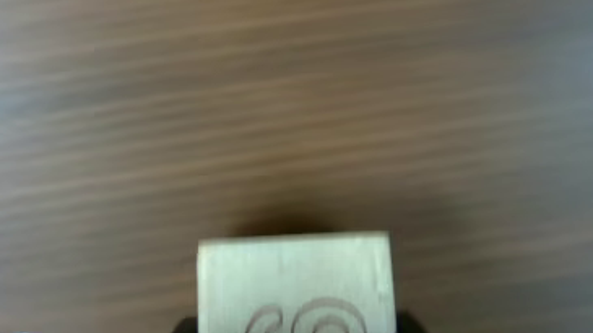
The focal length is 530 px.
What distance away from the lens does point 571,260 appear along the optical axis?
0.369 ft

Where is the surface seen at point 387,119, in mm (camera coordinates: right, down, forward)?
(18, -9, 102)

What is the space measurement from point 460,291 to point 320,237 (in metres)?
0.049

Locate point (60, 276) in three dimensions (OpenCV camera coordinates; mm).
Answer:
(-46, 22, 104)

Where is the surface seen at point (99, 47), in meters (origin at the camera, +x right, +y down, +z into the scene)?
(-0.035, -0.021, 0.094)

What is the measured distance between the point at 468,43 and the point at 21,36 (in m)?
0.081

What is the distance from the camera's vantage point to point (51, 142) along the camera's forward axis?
0.320 feet

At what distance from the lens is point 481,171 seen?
0.106 meters

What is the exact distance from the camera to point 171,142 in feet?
0.326

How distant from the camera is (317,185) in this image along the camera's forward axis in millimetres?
104

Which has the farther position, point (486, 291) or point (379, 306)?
point (486, 291)

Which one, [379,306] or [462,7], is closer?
[379,306]

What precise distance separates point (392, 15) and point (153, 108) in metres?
0.047

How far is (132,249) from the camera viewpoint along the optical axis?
0.104 meters

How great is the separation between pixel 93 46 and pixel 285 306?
0.057m

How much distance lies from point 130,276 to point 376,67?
2.48 inches

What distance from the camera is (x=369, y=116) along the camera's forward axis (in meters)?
0.101

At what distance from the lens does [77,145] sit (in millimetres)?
98

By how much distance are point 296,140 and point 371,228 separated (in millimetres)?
24

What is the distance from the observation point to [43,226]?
10.1 cm

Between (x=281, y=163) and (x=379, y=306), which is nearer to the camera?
(x=379, y=306)
